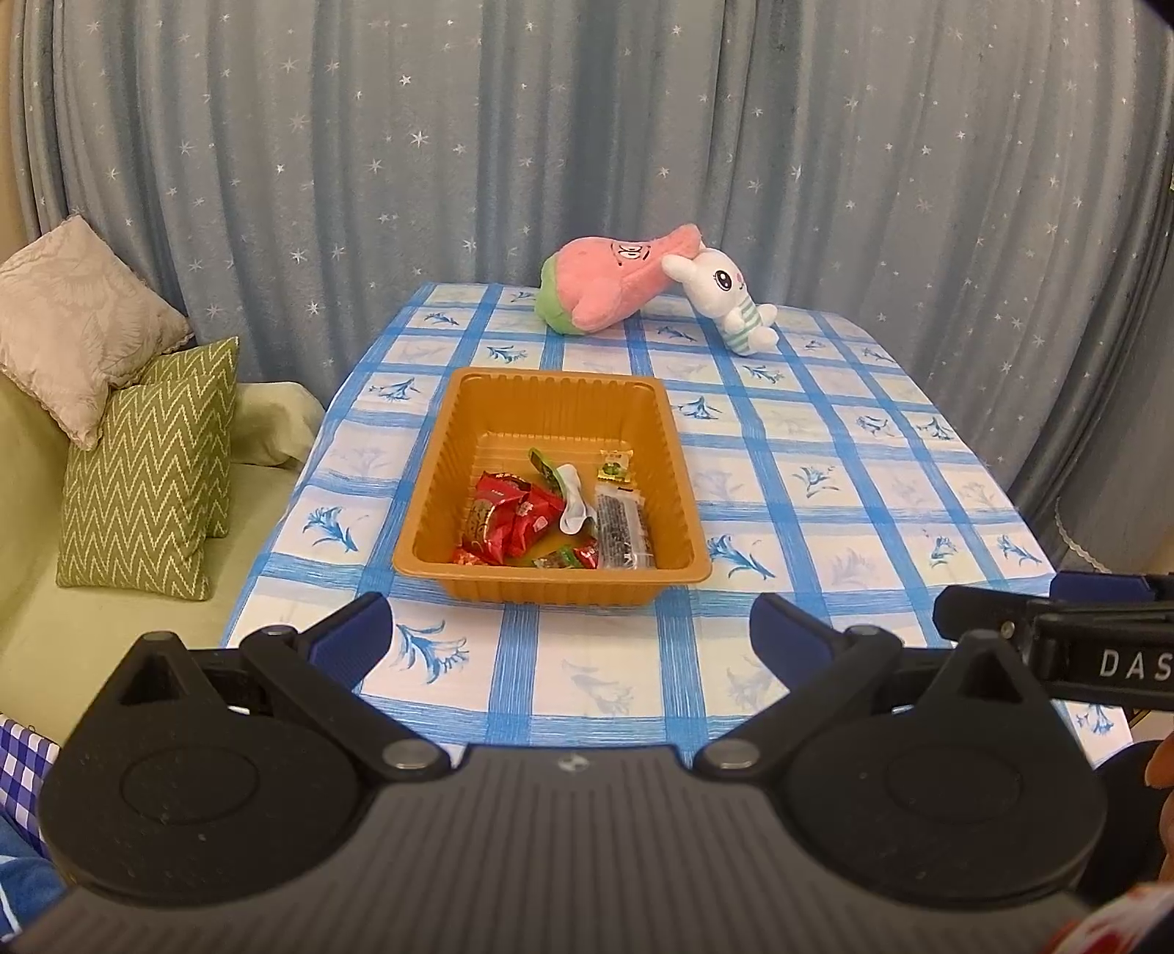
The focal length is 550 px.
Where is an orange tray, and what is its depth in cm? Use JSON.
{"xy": [441, 470], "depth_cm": 44.2}
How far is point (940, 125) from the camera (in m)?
0.710
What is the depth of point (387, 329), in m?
0.766
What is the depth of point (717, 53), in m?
0.674
